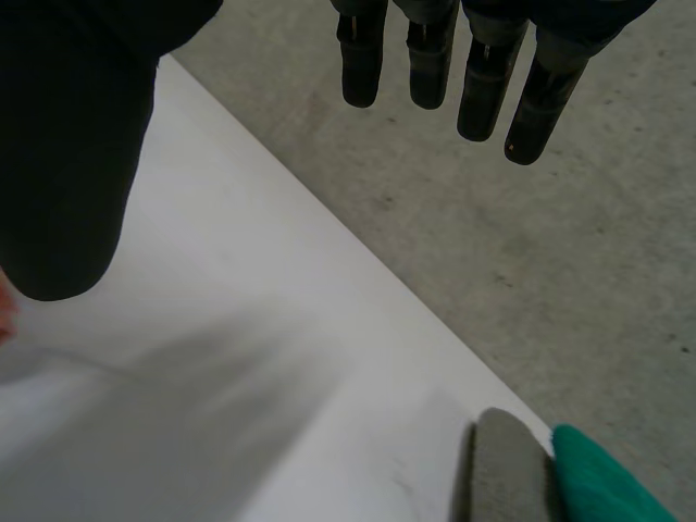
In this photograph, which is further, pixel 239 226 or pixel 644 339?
pixel 644 339

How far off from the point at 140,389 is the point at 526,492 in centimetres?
24.7

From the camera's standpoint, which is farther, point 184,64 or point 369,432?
point 184,64

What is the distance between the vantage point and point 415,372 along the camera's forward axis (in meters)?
0.443

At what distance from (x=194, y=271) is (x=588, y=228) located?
521 mm

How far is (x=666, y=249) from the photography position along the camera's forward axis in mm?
556

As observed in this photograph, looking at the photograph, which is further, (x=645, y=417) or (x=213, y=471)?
(x=645, y=417)

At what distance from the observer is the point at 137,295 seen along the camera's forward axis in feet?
0.833

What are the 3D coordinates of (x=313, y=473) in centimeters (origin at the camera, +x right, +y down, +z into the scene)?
(-1.7, 12.3, 24.3)

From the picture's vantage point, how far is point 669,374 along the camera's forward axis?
576 millimetres

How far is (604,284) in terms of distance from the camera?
1.919ft

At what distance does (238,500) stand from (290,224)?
351 mm

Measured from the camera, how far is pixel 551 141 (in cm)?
57.9

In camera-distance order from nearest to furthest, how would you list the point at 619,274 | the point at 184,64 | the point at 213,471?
the point at 213,471 < the point at 619,274 < the point at 184,64

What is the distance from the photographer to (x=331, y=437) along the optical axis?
276mm

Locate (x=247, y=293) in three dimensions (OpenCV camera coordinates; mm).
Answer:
(-75, 28, 335)

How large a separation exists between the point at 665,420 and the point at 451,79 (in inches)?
21.99

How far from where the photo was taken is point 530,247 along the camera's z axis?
1.992ft

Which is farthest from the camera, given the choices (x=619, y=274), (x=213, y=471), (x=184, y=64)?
(x=184, y=64)

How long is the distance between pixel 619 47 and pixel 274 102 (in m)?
0.489

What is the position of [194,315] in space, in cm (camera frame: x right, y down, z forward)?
(-9.6, 3.7, 27.4)

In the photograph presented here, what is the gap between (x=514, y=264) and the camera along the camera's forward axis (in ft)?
2.026

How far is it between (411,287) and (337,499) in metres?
0.451
